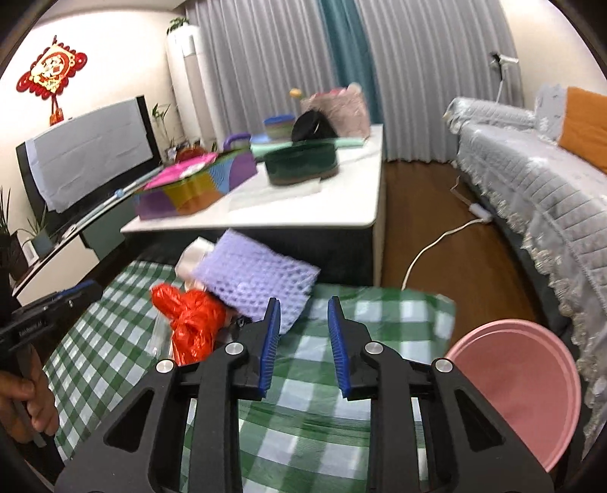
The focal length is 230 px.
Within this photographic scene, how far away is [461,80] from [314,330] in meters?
2.21

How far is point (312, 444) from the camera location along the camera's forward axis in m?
0.15

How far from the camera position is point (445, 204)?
109.2cm

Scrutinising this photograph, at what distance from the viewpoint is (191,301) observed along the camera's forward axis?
265 millimetres

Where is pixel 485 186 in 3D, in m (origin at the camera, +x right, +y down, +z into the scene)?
(0.871, -0.301, 0.836)

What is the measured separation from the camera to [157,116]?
143.3 centimetres

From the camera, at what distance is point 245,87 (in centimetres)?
181.5

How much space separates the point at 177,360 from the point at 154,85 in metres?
2.24

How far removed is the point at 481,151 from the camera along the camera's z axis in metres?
0.82

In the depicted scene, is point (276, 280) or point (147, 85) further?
point (147, 85)

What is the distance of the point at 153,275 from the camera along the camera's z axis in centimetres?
44.3

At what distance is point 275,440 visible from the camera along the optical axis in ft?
0.53

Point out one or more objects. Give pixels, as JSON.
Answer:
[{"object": "pink bin", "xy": [531, 394]}, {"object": "white cable", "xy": [435, 242]}, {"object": "purple net", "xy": [258, 281]}]

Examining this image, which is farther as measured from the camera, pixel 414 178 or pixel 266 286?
pixel 414 178

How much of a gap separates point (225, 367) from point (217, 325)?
216 mm

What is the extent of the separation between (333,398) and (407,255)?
0.73 m

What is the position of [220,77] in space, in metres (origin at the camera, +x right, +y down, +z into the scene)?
(-0.833, -1.737, 1.778)

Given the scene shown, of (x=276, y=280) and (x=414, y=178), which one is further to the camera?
(x=414, y=178)
